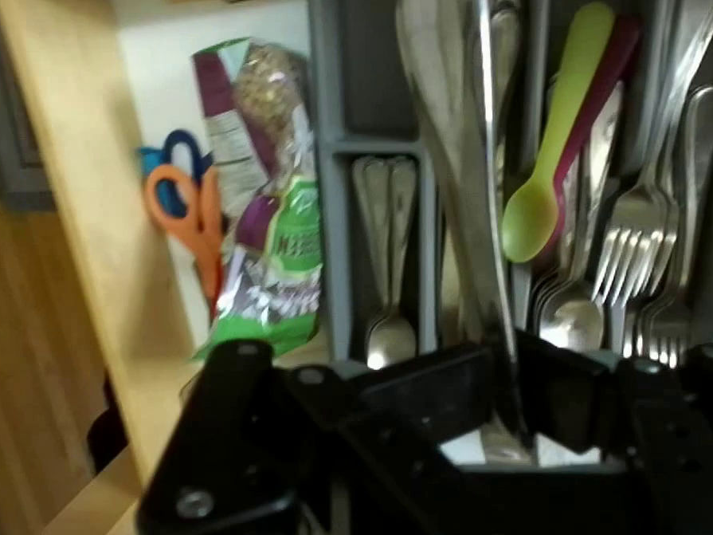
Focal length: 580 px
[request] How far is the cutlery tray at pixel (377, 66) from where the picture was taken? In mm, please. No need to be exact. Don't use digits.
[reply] three hundred ninety-one millimetres
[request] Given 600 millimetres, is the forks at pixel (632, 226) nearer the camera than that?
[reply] yes
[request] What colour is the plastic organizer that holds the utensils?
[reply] The plastic organizer is grey.
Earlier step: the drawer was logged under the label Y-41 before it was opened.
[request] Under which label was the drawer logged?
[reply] The drawer was logged under the label Y-41.
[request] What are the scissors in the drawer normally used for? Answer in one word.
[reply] Cutting
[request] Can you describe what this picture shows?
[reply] A black robotic gripper is positioned over an open wooden drawer containing metal cutlery, colourful plastic spoons, scissors and a plastic food bag.
